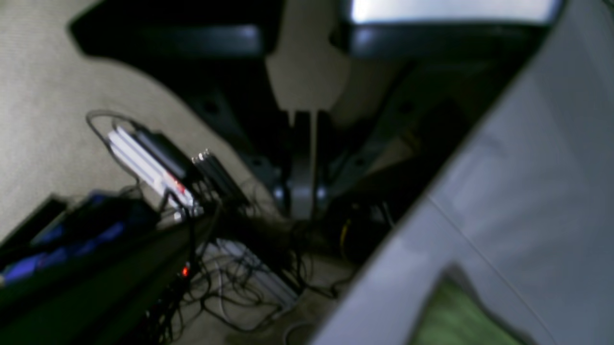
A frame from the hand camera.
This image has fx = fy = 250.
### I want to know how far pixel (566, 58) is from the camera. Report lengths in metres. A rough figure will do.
around 0.27 metres

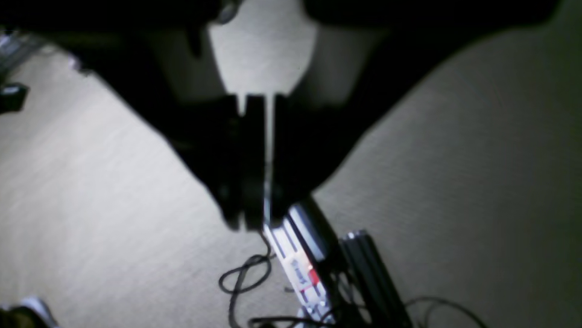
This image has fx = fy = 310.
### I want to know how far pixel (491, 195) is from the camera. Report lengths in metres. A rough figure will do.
around 0.70 metres

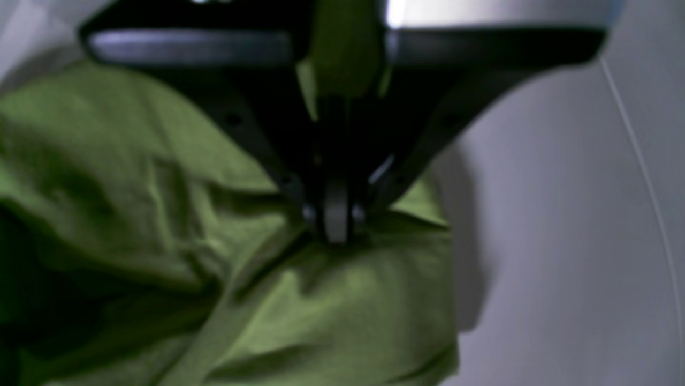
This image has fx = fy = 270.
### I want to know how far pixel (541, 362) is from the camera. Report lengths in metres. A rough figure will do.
around 0.13 metres

